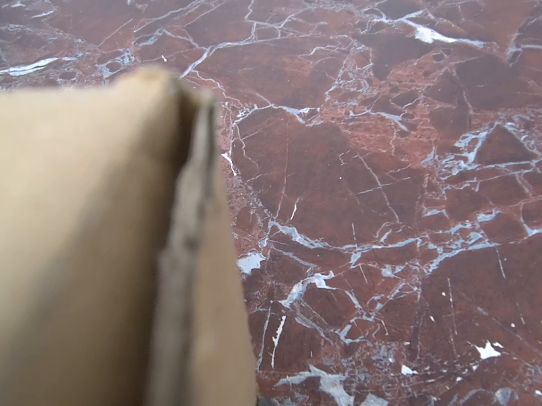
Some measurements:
Range to point [328, 68]? Measure in inches. Roughly is fine. Answer: 14 in.
Determine whether point [26, 64] is located at a distance greater than 30 in from the camera. Answer: No.
Could you estimate how much farther point [276, 55] is from the camera than point [486, 126]? Measure in inches. Roughly is fine. Answer: 3 in.
distance from point [328, 68] to point [311, 158]? Measure in inches. Roughly is fine. Answer: 4 in.
Estimate depth: point [273, 73]. Measure in inches. Roughly is fine. Answer: 14 in.
How far is point [538, 396] from where the picture was taken? Measure in inches. Roughly is fine. Answer: 8 in.
From the camera, how far is point [311, 158]? Measure in inches. Roughly is fine. Answer: 11 in.
Estimate the real-world distance between point [538, 396] and point [273, 73]. Measure in inches. Roughly is fine. Answer: 12 in.
